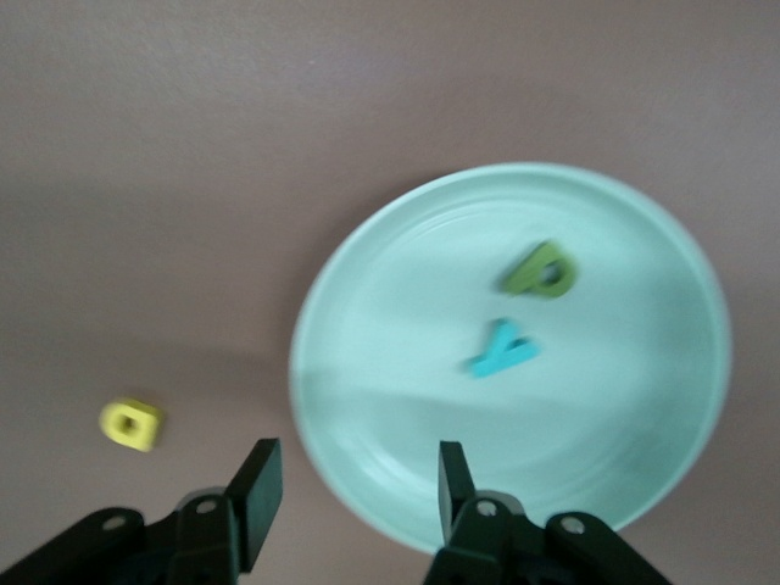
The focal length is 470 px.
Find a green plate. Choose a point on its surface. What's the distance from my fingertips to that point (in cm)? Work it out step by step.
Where the fingertips would meet: pixel (361, 466), depth ≈ 16.4 cm
Green plate: pixel (597, 423), depth ≈ 24.7 cm
Forward = object depth - fingertip depth = 24.7 - 16.4 = 8.3 cm
Right of the fingertips ≈ 11.8 cm
Down from the fingertips ≈ 0.8 cm
Total distance = √(forward² + right² + down²) = √(8.3² + 11.8² + 0.8²) = 14.4 cm
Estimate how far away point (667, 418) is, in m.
0.233
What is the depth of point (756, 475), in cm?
25.8
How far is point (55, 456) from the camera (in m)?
0.265
